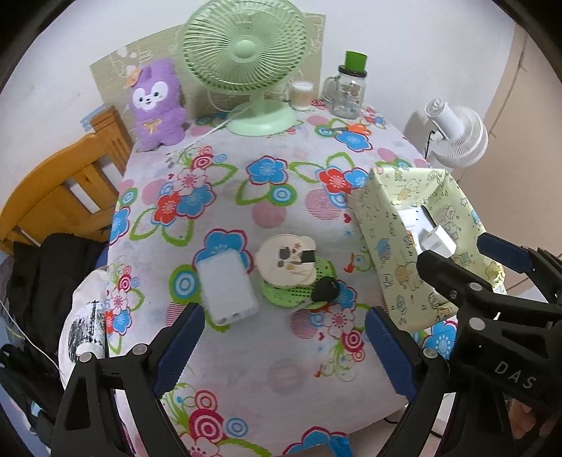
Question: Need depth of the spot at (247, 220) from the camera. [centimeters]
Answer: ~32.8 centimeters

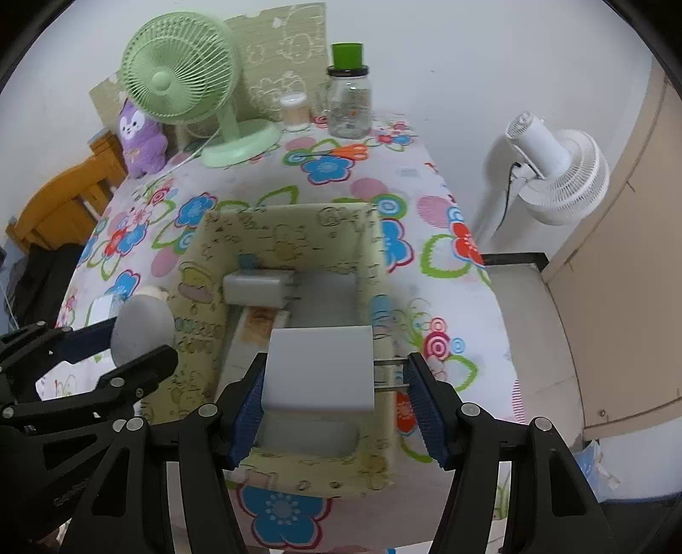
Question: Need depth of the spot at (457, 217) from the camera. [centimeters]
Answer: ~32.5 centimeters

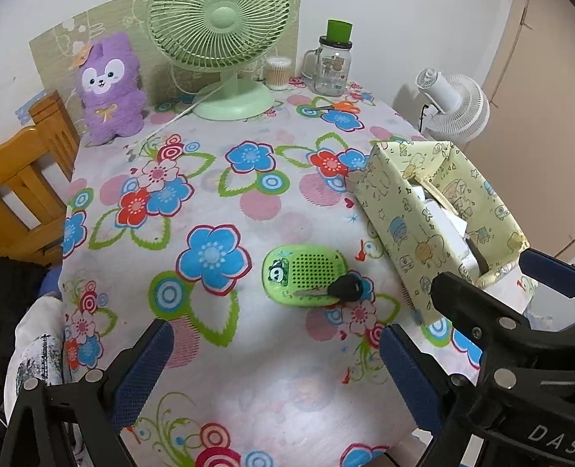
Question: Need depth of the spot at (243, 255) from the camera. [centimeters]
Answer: ~29.7 centimeters

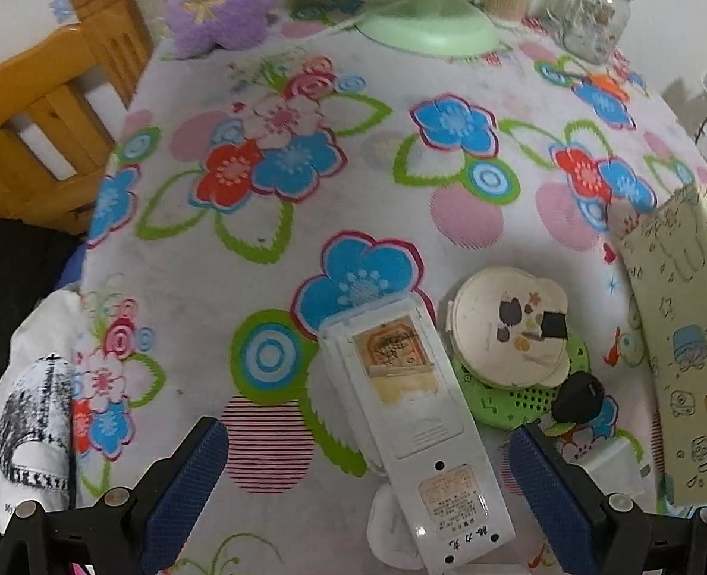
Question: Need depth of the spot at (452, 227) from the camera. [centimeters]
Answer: ~24.5 centimeters

